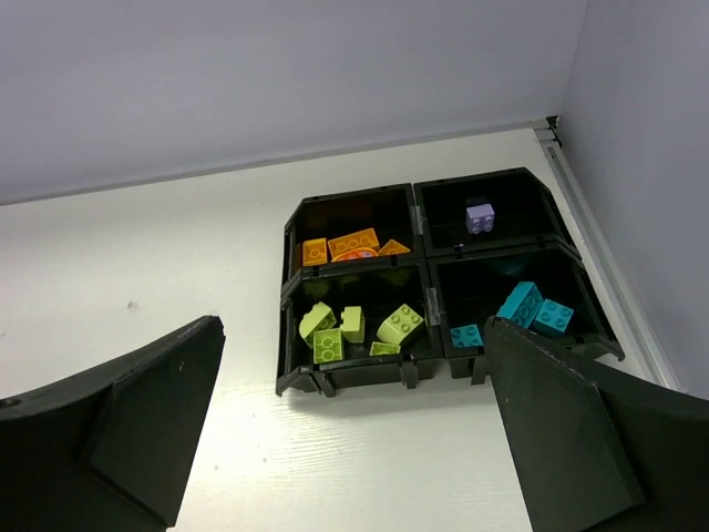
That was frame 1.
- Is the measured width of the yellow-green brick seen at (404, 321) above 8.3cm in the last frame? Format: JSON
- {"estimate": false}
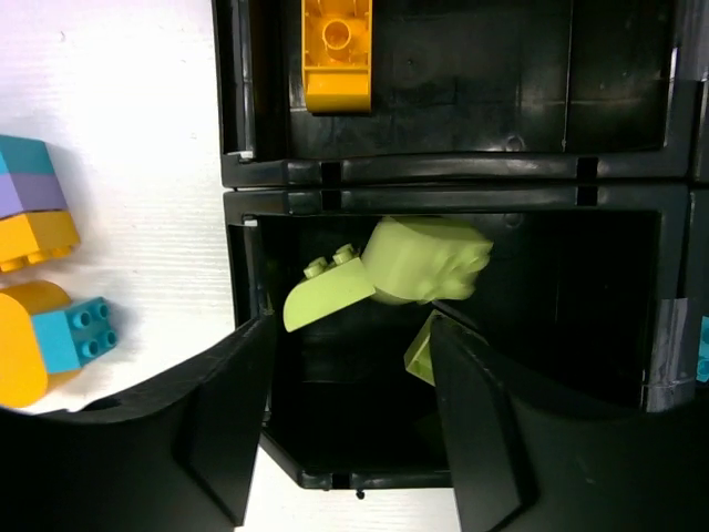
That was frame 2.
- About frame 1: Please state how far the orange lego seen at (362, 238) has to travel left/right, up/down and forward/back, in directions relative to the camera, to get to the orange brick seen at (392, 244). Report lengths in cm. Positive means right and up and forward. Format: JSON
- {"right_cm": 3.9, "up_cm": -0.8, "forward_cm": -1.0}
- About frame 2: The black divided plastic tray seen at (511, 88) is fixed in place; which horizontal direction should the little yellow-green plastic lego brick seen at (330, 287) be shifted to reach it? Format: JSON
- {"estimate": "right"}
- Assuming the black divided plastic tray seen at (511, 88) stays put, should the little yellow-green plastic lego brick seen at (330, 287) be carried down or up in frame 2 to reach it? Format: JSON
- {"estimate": "up"}
